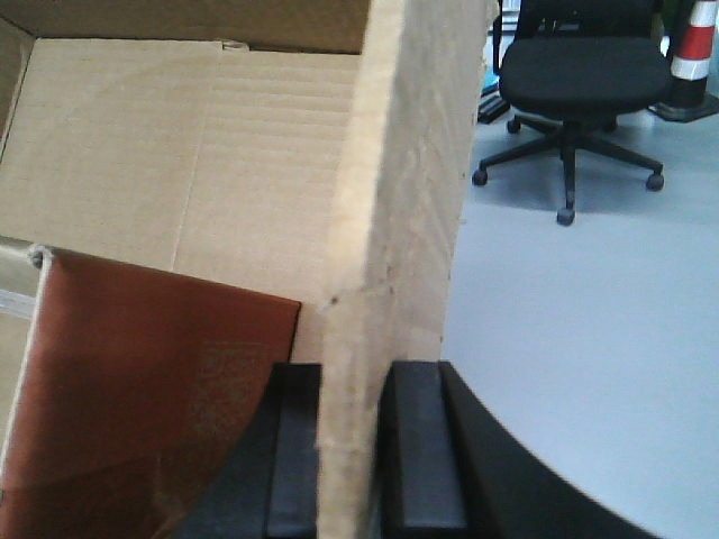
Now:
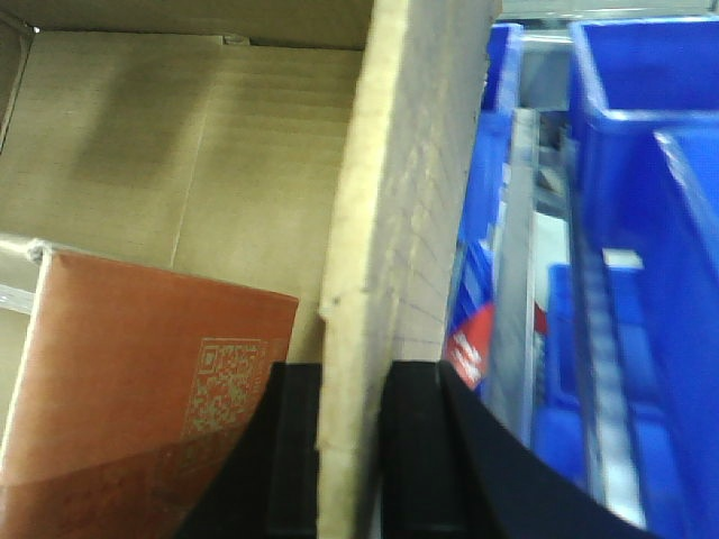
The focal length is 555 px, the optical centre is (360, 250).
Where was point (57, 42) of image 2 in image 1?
[57, 49]
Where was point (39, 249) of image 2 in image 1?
[40, 254]
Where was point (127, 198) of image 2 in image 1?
[125, 201]
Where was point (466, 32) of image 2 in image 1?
[462, 34]
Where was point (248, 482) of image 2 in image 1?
on the gripper
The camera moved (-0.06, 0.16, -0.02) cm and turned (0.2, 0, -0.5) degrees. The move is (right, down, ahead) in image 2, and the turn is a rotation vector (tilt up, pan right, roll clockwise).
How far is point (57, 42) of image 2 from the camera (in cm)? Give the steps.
Match in image 1: (57, 49)
Lens distortion: small
Corrected for the turn = (57, 49) rotated by (-0.2, 0, 0.5) degrees = (59, 49)
Disparity in y = 49 - 42 = 7 px, too small to triangulate
Depth by eye: about 36.4 cm
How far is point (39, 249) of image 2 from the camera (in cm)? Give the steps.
Match in image 1: (40, 254)
Lens distortion: small
Corrected for the turn = (40, 254) rotated by (-0.2, 0, 0.5) degrees = (40, 253)
Disparity in y = 253 - 249 = 4 px, too small to triangulate
Depth by eye: about 13.2 cm
